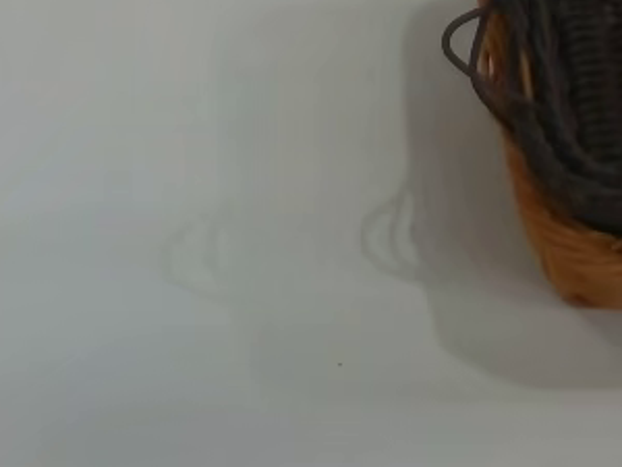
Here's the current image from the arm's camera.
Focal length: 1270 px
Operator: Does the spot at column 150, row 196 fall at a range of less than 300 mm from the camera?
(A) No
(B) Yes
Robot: (A) No
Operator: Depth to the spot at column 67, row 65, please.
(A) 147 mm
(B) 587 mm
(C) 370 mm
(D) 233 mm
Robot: (B) 587 mm
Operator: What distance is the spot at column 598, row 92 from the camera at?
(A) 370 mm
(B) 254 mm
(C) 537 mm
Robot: (C) 537 mm
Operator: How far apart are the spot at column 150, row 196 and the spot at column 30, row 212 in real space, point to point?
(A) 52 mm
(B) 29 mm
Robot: (A) 52 mm
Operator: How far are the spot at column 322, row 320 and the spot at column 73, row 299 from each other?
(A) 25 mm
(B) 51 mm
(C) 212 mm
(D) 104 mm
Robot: (D) 104 mm
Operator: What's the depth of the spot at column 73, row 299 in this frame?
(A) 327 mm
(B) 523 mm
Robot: (B) 523 mm
